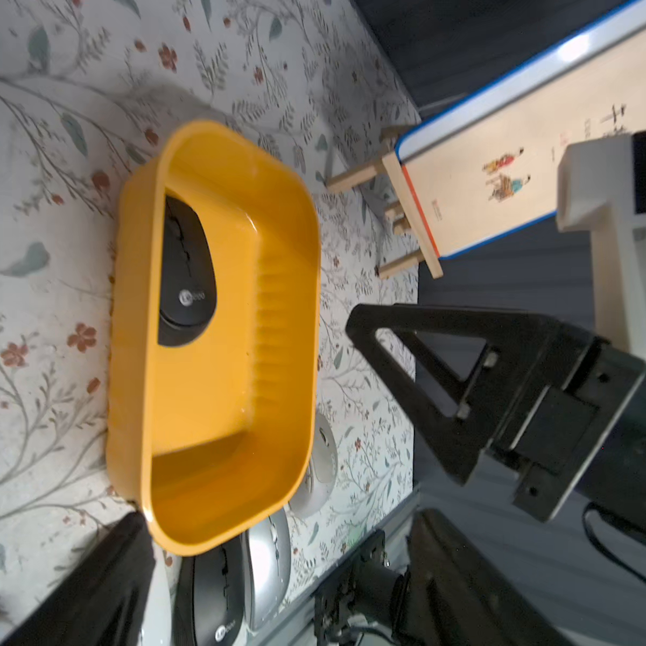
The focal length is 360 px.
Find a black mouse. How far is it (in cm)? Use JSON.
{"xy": [187, 267], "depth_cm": 24.2}
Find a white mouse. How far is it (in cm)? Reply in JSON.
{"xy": [309, 499], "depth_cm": 37.4}
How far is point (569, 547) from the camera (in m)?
0.604
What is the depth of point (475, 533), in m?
0.689
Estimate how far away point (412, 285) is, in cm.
69.1
